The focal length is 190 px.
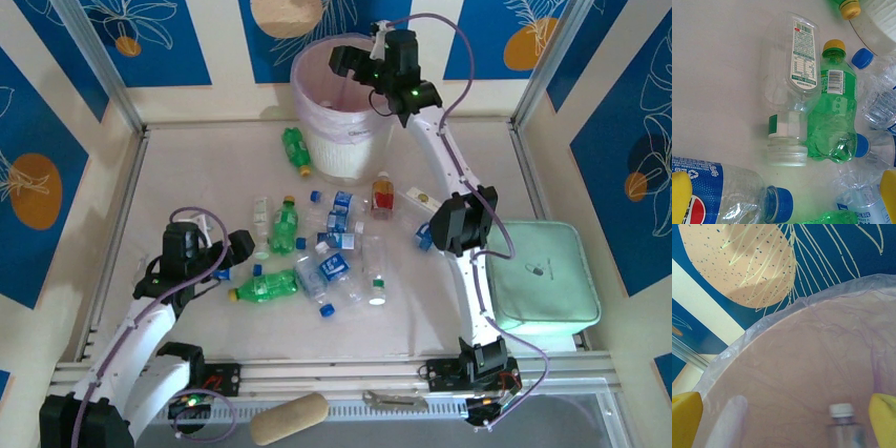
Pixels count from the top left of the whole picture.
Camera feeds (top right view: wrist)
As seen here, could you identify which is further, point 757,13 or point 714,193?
point 757,13

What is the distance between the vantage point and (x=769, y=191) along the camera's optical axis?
17.8cm

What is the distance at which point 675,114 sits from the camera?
6.90 inches

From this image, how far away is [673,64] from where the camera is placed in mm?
185

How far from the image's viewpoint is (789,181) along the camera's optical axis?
21.6 cm

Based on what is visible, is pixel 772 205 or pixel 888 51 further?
pixel 888 51

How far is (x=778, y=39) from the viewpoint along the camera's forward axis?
7.84 inches

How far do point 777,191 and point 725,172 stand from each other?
0.184 ft

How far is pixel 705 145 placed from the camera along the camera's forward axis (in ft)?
0.596

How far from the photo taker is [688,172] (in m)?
0.129

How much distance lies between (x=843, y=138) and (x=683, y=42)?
195 millimetres

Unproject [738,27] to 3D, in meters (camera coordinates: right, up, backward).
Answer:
(-0.056, 0.104, -0.233)

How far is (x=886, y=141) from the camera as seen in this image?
0.241 metres

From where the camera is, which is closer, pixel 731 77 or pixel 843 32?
pixel 731 77

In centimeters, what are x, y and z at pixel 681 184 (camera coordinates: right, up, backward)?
(-4.8, -3.3, -8.7)

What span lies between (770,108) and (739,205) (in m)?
0.112

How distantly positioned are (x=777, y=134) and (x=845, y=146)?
7.4 cm
